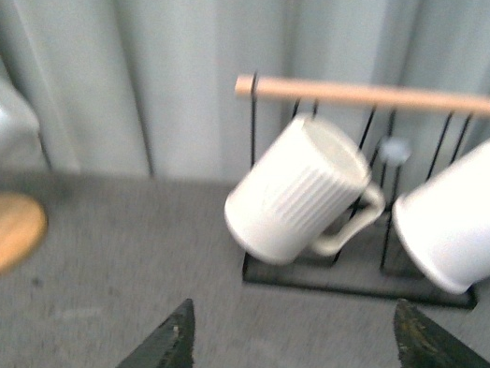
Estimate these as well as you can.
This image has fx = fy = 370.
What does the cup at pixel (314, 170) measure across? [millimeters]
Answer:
Around 119mm.
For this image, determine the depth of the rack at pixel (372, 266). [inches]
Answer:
Around 14.9in.
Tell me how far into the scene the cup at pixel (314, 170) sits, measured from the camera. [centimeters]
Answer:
Around 25.3cm.
